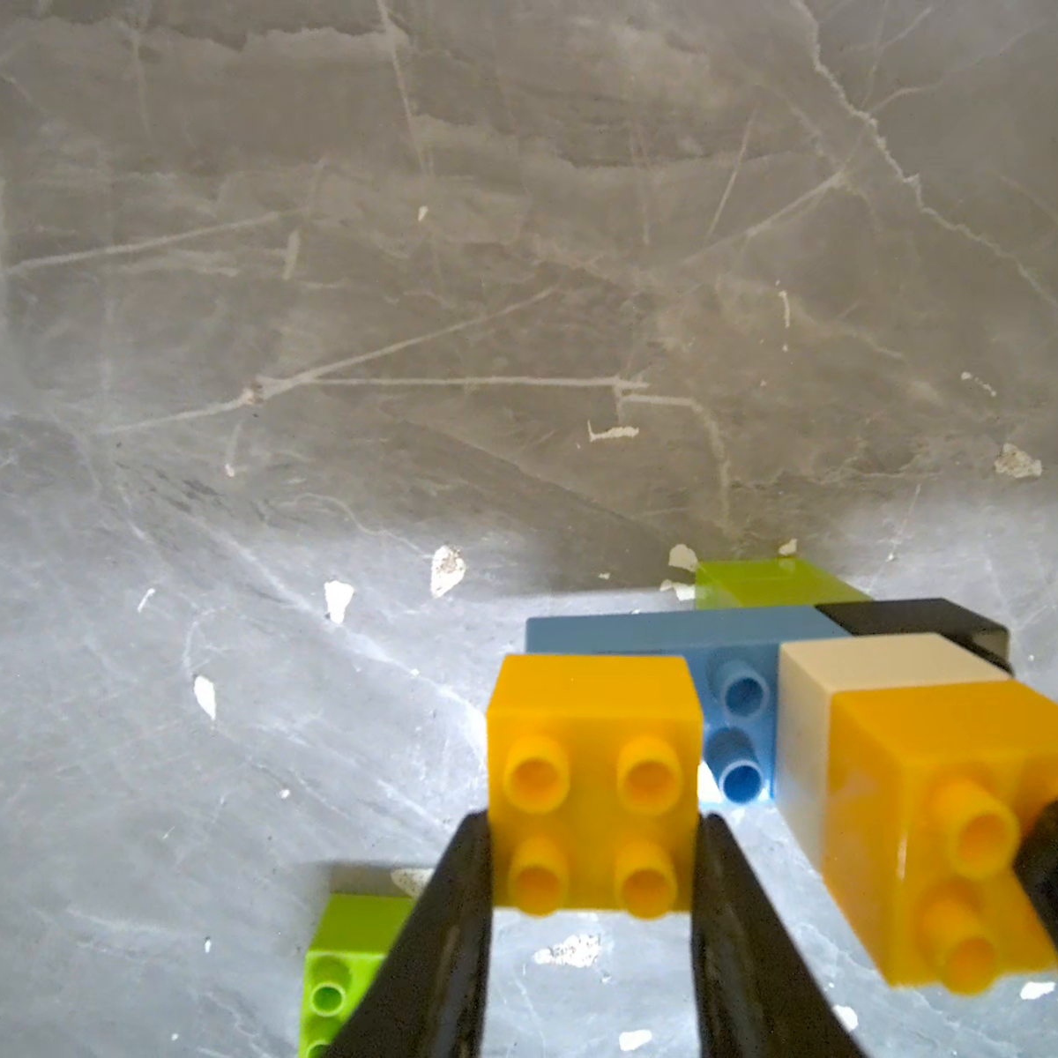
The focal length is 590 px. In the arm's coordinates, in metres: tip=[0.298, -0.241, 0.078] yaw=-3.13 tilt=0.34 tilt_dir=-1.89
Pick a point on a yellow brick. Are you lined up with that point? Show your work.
Yellow brick: at (592, 716)
Where the gripper would land: (582, 848)
Gap right in the image ≈ 0.001 m
Gap up in the image ≈ 0.025 m
Image right, in the arm's axes = (cos(yaw), sin(yaw)) = (cos(-3.13), sin(-3.13)) = (-1.000, -0.012)
Image up, in the arm's axes = (-sin(yaw), cos(yaw)) = (0.012, -1.000)
Move = gap right * image right + gap up * image up = 0.001 * (-1.000, -0.012) + 0.025 * (0.012, -1.000) = (-0.001, -0.025) m
Target = tip + move = (0.298, -0.241) + (-0.001, -0.025) = (0.297, -0.266) m
Length of the move = sqrt((-0.001)^2 + (-0.025)^2) = 0.025 m
Lined up (within 0.02 m)? 0.025 >= 0.02, so no
